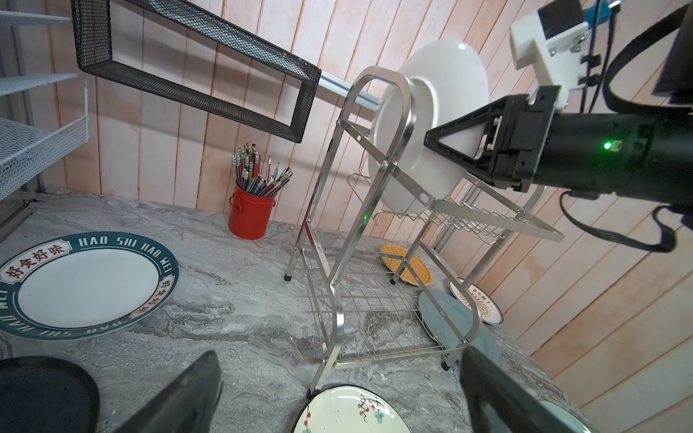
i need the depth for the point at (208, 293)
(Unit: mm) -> Around 439 mm
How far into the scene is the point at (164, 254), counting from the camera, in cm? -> Around 44.3 cm
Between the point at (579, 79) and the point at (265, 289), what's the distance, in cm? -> Around 51.5 cm
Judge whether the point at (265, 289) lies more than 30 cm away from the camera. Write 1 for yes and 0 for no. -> 1
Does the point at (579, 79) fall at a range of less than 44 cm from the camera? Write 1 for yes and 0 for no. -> 1
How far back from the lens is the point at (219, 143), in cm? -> Around 58.1 cm
